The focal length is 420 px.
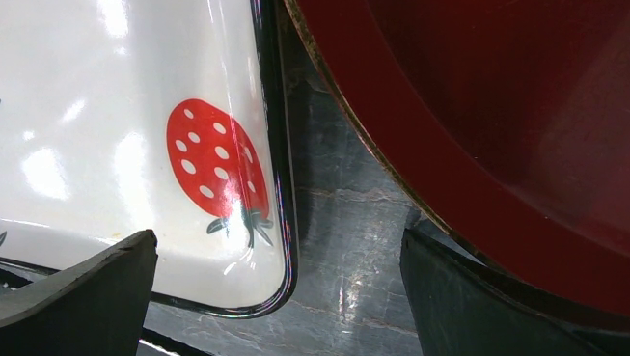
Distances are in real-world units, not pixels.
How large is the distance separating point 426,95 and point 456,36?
0.017m

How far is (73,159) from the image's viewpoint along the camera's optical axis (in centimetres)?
17.2

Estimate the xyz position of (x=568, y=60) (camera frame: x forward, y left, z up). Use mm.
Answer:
(107, -61, 29)

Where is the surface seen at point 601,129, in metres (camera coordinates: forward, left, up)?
(0.114, -0.074, 0.012)

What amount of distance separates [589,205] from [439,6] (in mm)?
74

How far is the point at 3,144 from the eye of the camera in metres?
0.178

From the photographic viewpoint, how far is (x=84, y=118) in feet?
0.513

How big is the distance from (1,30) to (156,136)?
0.219 ft

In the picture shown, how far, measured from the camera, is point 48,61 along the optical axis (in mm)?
145

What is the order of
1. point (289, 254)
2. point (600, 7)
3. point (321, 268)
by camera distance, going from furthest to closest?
point (321, 268), point (289, 254), point (600, 7)

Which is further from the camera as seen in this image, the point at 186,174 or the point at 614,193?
the point at 186,174

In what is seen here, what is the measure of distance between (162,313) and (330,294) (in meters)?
0.109

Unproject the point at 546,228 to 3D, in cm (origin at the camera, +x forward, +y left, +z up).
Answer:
(12.8, -6.8, -1.5)

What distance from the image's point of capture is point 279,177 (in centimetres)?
13.3

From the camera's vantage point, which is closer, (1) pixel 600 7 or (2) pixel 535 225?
(1) pixel 600 7

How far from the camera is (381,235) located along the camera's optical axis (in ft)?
0.513

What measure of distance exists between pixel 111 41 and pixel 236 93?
4.6 cm

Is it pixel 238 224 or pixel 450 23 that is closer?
pixel 450 23

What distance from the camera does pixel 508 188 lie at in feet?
0.425

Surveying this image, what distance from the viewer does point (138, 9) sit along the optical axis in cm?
12.5

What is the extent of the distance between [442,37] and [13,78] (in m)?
0.156

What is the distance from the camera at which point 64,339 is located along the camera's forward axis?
81mm

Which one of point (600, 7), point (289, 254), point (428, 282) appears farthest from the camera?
point (289, 254)
